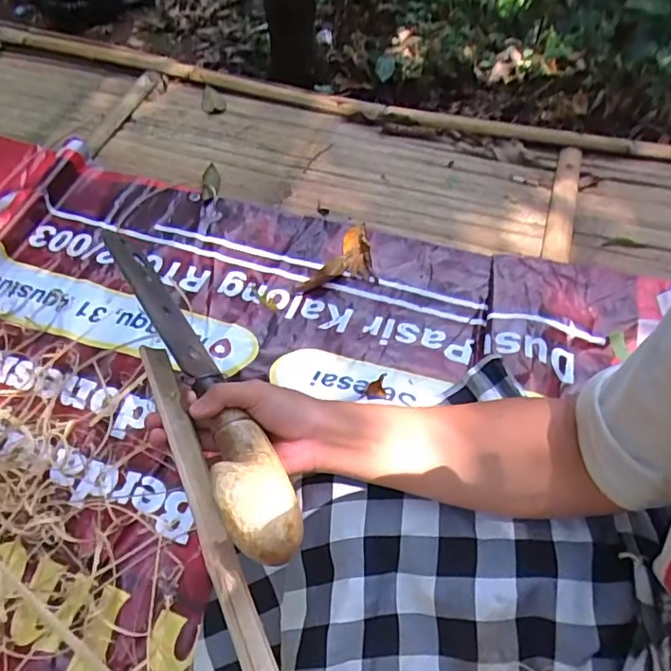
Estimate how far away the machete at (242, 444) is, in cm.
43.5
